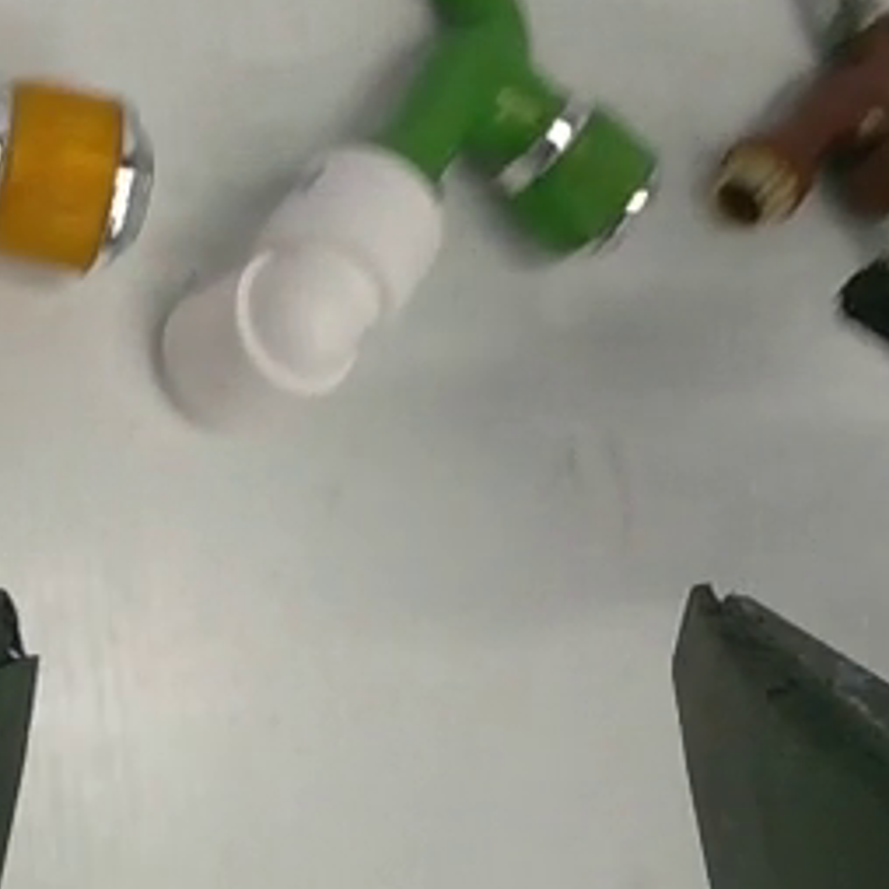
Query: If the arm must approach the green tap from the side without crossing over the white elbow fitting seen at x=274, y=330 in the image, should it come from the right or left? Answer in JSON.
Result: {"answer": "right"}
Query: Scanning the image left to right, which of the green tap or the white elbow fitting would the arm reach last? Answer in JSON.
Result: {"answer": "the green tap"}
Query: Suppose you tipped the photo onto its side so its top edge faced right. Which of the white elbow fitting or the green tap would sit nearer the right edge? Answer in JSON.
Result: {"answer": "the green tap"}
